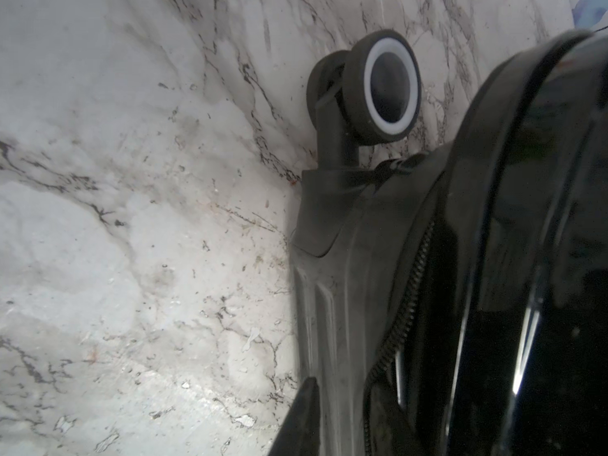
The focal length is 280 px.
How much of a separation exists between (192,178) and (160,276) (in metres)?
0.053

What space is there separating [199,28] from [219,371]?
0.603 feet

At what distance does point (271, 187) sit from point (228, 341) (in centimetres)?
9.5

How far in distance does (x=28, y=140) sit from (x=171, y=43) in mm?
72

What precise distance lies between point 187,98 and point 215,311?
0.113m

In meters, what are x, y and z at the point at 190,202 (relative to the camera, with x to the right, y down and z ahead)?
(-0.060, -0.013, 0.162)

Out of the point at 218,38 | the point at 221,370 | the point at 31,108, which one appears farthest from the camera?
the point at 221,370

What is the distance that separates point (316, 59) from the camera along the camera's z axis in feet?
0.582

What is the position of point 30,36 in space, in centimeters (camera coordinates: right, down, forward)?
(-10.9, -7.2, 12.9)

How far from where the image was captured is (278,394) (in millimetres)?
205

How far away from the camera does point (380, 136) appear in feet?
0.464

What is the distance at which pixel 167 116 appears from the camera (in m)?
0.151

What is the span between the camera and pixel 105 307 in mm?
154

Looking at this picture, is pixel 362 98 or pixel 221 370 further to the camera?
pixel 221 370

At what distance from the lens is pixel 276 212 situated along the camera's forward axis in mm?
183

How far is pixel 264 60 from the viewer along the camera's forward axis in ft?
0.541

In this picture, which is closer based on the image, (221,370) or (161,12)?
(161,12)

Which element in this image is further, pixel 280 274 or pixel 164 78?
pixel 280 274

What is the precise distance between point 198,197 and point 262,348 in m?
0.102

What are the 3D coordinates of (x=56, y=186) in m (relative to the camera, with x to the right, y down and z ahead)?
(-0.108, -0.017, 0.139)

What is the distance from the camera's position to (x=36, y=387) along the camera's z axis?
14.8 centimetres

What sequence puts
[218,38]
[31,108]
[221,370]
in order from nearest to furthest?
[31,108]
[218,38]
[221,370]

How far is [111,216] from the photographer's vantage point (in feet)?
0.488
